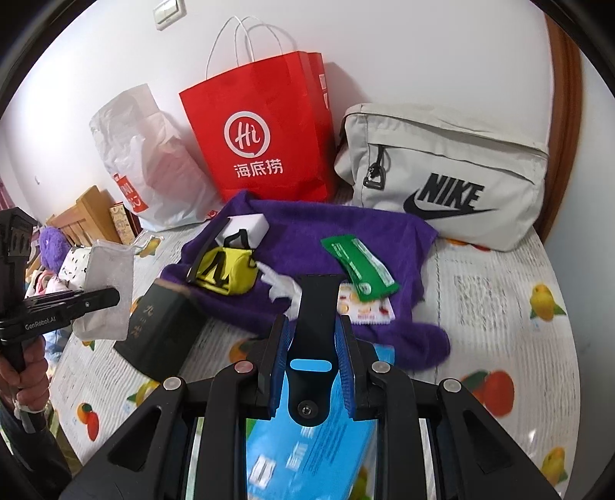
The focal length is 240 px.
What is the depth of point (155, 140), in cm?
32.7
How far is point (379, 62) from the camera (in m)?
0.292
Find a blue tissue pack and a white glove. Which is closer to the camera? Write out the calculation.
Blue tissue pack: at (291, 460), depth ≈ 12.2 cm
White glove: at (285, 287), depth ≈ 27.4 cm
Compare the depths: 12.2 < 27.4
Closer: blue tissue pack
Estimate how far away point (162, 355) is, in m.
0.215
